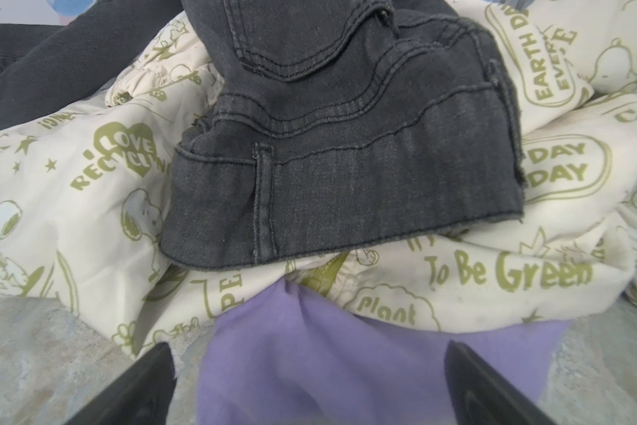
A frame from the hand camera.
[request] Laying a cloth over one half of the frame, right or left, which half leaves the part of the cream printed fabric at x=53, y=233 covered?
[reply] left
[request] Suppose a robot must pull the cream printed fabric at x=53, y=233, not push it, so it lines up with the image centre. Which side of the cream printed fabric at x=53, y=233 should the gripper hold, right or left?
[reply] right
